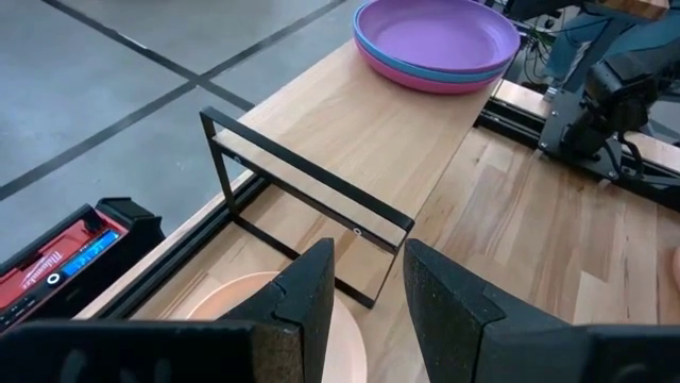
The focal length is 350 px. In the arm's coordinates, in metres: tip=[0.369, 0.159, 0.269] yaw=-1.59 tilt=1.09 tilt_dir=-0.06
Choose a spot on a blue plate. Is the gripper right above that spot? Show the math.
Blue plate: pixel (417, 70)
Where the gripper would land: below the image
Offset right in the image: about 0.076 m
Offset up in the image: about 0.284 m
Image right, in the arm's axes = (cos(yaw), sin(yaw)) = (cos(-1.59), sin(-1.59)) = (-0.019, -1.000)
Image up, in the arm's axes = (-sin(yaw), cos(yaw)) = (1.000, -0.019)
Move = offset right * image right + offset up * image up = 0.076 * (-0.019, -1.000) + 0.284 * (1.000, -0.019) = (0.283, -0.081) m
Goal = tip + move = (0.369, 0.159) + (0.283, -0.081) = (0.652, 0.078) m
Length of the move = sqrt(0.283^2 + (-0.081)^2) = 0.294 m
Lined up (within 0.02 m)? 0.294 >= 0.02, so no
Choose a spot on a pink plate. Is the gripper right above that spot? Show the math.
Pink plate: pixel (432, 86)
Where the gripper would land: below the image
Offset right in the image: about 0.097 m
Offset up in the image: about 0.281 m
Image right, in the arm's axes = (cos(yaw), sin(yaw)) = (cos(-1.59), sin(-1.59)) = (-0.019, -1.000)
Image up, in the arm's axes = (-sin(yaw), cos(yaw)) = (1.000, -0.019)
Move = offset right * image right + offset up * image up = 0.097 * (-0.019, -1.000) + 0.281 * (1.000, -0.019) = (0.279, -0.102) m
Goal = tip + move = (0.369, 0.159) + (0.279, -0.102) = (0.648, 0.057) m
Length of the move = sqrt(0.279^2 + (-0.102)^2) = 0.297 m
Lined up (within 0.02 m)? 0.297 >= 0.02, so no
